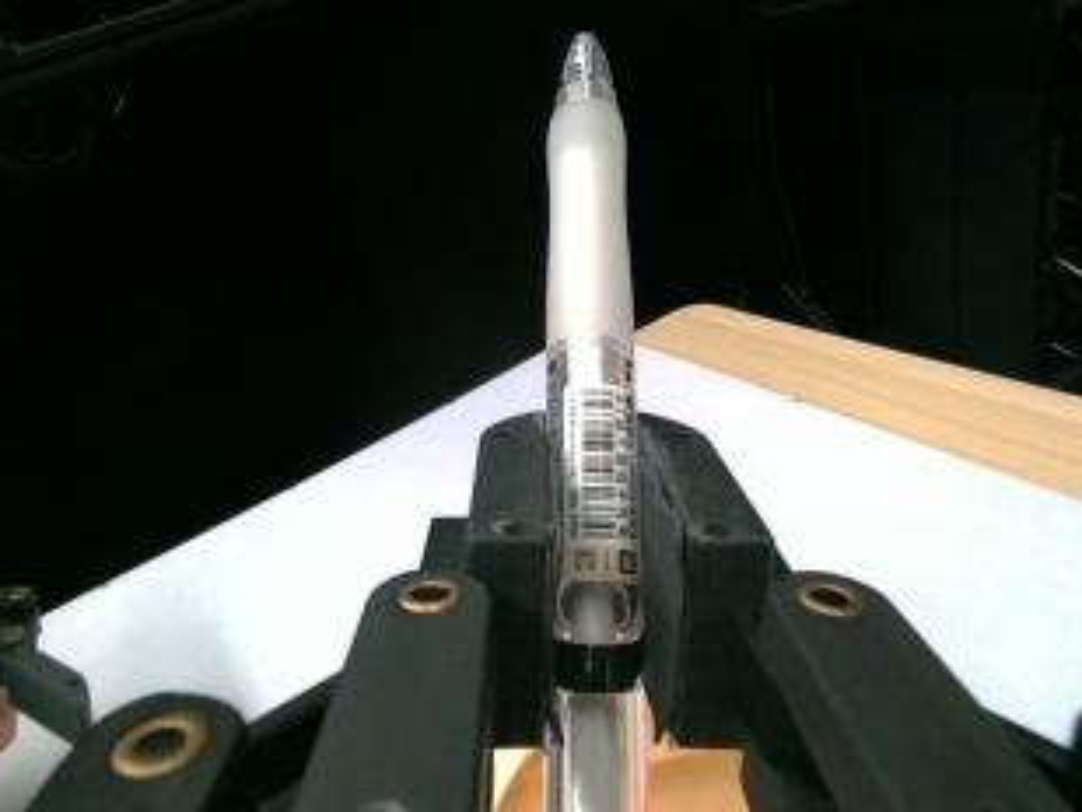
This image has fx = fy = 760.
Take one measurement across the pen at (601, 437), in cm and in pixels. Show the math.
True size ≈ 1.1 cm
Edge pixels: (551, 437), (635, 437)
Size in the image = 635 - 551 = 84 px
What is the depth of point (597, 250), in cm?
11.7
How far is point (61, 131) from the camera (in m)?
0.85
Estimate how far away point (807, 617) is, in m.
0.07
